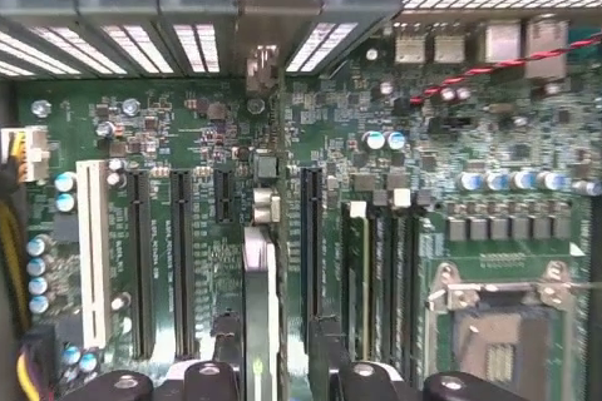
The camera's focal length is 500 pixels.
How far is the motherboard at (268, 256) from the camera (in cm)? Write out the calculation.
Real size ≈ 27.3 cm
Endpoints: (30, 291), (591, 209)
Size in pixels = √((591 − 30)² + (291 − 209)²) = 567 px
Distance from the camera = focal length × real size ÷ size in pixels = 500 × 27.3 ÷ 567 = 24.1 cm
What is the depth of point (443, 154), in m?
0.237
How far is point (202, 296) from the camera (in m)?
0.238
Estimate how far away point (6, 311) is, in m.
0.227
